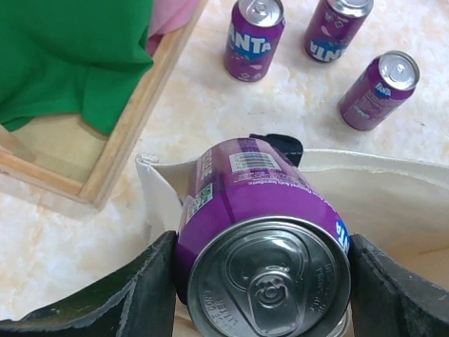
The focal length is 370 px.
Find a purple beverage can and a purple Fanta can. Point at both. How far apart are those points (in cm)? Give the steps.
Purple beverage can: at (256, 29), depth ≈ 42.2 cm
Purple Fanta can: at (345, 5), depth ≈ 45.4 cm
Offset in the image plane ≈ 11.8 cm
Depth offset = 45.4 - 42.2 = 3.2 cm
Total distance = √(offset in the image plane² + depth offset²) = √(11.8² + 3.2²) = 12.2 cm
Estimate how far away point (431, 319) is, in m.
0.07
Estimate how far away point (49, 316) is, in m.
0.07
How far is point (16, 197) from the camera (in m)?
0.43
